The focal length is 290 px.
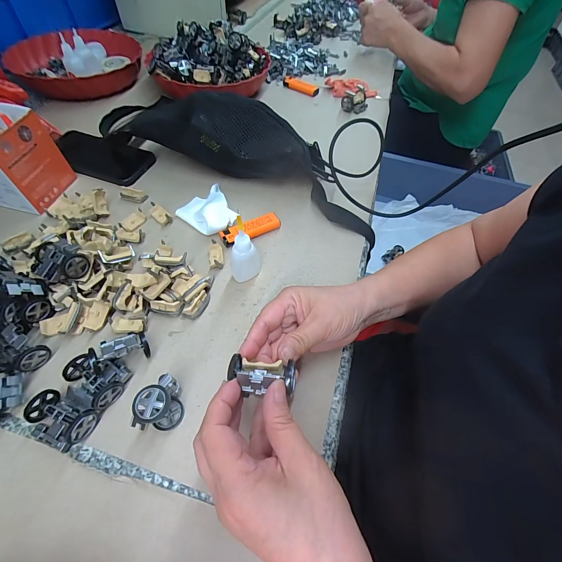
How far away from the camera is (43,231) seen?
1.189 ft

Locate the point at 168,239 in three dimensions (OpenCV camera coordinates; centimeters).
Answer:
(-14.8, -5.5, 38.4)

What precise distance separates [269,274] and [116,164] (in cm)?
34.1

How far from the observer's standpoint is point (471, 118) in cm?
75.0

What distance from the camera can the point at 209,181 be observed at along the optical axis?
459 millimetres

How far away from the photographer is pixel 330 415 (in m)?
0.270

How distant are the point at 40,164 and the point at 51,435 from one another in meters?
0.344

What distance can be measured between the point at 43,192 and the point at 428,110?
0.868m

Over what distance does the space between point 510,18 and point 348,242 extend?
59.0 cm

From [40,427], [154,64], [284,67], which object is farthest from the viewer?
[284,67]

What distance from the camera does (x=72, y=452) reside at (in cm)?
24.5

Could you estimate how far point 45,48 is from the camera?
25.33 inches

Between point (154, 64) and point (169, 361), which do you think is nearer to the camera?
point (169, 361)

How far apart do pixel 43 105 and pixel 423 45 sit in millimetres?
817

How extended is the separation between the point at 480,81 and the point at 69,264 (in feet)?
2.677

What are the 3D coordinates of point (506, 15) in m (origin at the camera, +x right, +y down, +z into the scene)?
(0.430, -0.507, 0.556)

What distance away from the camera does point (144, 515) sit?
22.4 cm

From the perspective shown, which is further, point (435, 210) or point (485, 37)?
point (435, 210)

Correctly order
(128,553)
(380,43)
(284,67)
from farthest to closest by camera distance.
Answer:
(380,43), (284,67), (128,553)

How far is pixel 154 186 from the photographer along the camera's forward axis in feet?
1.479

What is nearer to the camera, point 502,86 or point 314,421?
point 314,421

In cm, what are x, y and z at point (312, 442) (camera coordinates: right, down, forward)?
(2.8, 14.2, 25.6)

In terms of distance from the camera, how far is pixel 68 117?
538 mm
